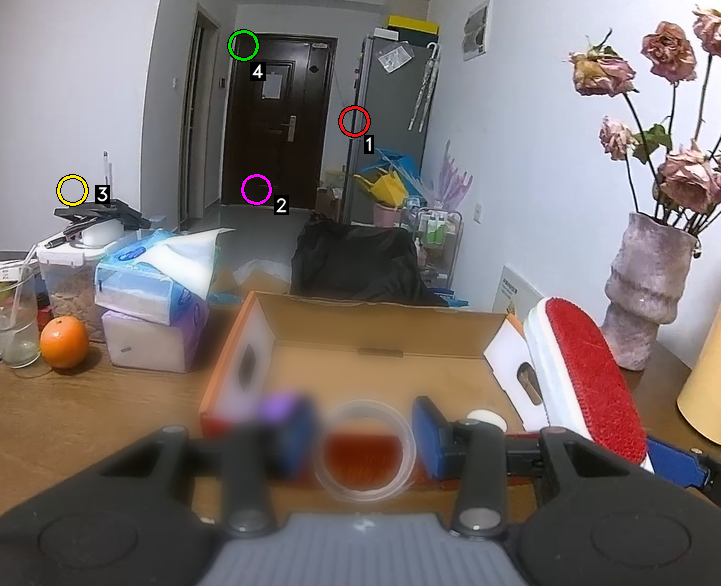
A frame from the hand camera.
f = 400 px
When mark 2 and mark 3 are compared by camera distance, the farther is mark 2.
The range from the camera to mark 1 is 2.8 metres.
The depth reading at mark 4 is 3.8 metres.
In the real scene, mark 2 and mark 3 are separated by 2.5 metres, point to point.
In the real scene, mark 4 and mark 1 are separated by 2.3 metres, point to point.
